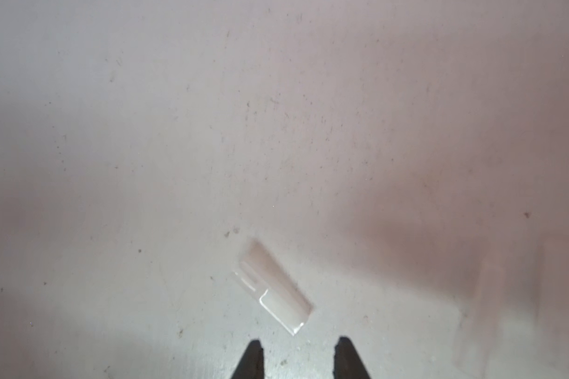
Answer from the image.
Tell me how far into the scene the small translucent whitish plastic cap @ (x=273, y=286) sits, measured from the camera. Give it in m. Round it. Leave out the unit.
0.15

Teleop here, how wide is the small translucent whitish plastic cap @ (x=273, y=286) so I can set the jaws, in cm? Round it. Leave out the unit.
2

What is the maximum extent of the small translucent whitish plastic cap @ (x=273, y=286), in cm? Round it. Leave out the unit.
5

